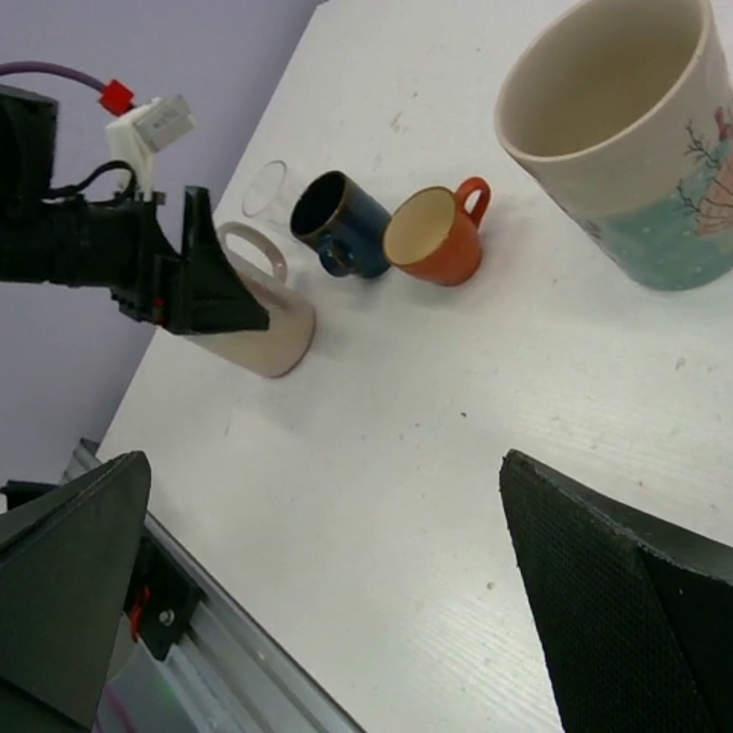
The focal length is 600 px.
Prompt: Which is positioned closer to the gripper's fingertips, the small orange mug @ (x=431, y=240) or the small dark blue mug @ (x=336, y=217)?
Response: the small orange mug

Prompt: To bring the small orange mug @ (x=431, y=240) to the painted cup @ (x=617, y=113), is the motion to the right or to the left in the image?
Response: right

Prompt: Along the camera's depth axis, is the small dark blue mug @ (x=336, y=217) farther or closer than the painted cup @ (x=617, y=113)?
Response: farther

